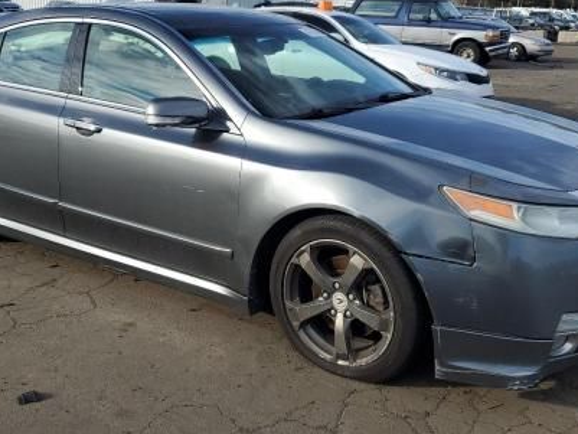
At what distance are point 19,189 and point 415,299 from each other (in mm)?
2442

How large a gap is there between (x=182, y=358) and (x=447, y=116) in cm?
178

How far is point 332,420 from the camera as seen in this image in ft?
9.95

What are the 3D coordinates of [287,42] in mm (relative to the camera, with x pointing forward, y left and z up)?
(4274, 8, 1008)

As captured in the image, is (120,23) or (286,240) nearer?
(286,240)

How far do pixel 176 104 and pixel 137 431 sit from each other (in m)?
1.42

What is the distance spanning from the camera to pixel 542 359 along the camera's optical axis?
291 centimetres

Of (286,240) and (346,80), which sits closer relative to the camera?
(286,240)

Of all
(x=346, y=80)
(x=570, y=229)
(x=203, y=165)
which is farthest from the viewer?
(x=346, y=80)

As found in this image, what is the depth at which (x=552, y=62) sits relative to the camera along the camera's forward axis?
2411cm

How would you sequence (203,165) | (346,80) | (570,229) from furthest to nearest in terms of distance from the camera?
(346,80), (203,165), (570,229)

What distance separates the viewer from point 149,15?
395cm

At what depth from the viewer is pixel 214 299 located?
3575 millimetres

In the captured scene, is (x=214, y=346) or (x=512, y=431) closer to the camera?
(x=512, y=431)

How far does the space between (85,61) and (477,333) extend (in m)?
2.51

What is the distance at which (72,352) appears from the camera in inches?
139

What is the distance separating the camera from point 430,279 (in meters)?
2.93

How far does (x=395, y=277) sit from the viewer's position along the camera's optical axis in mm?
3002

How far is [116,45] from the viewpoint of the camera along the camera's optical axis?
13.0 feet

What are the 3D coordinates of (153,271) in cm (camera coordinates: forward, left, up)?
(377, 68, -27)

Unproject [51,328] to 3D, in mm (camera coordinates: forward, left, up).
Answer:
(3769, 1198, -558)

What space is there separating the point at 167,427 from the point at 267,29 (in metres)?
2.33

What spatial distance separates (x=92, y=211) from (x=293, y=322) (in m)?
1.28
